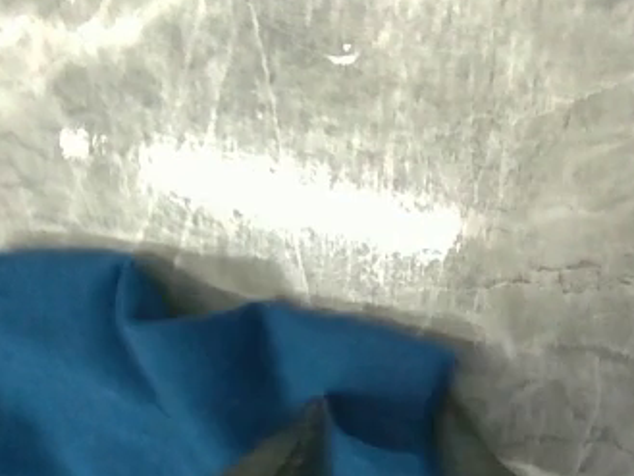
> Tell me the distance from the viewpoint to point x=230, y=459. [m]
0.161m
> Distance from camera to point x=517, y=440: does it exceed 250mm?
nope
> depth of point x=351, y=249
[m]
0.145m
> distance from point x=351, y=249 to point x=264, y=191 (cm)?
2.1cm
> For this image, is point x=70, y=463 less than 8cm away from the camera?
nope
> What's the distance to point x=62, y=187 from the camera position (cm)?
17.8cm
